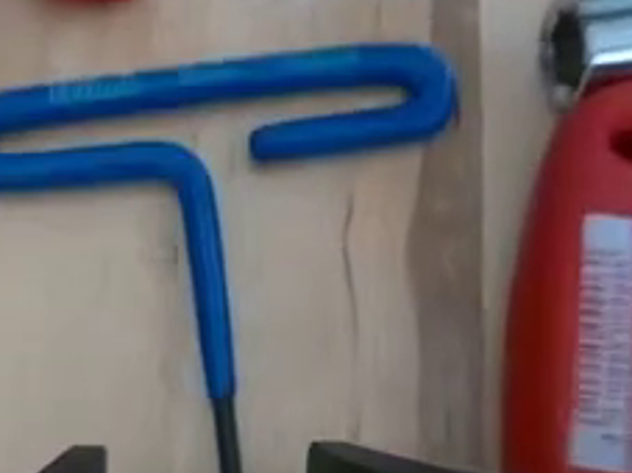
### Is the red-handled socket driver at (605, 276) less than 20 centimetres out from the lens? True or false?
true

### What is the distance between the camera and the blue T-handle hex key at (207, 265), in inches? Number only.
5.3

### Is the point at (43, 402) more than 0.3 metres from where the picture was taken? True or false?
false

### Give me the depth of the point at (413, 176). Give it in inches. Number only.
5.7

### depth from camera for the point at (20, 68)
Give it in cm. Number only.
14.5

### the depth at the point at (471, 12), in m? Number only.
0.157

